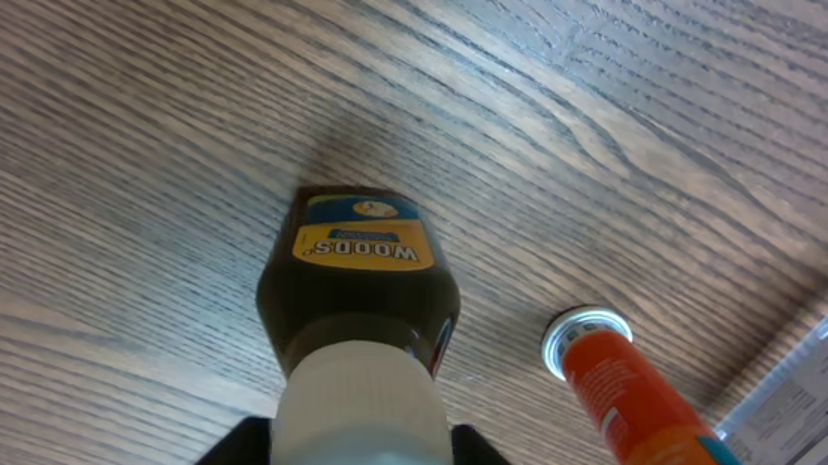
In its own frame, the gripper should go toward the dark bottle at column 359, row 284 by 1 mm right and 21 mm up.
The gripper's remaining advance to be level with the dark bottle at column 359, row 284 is 26 mm.
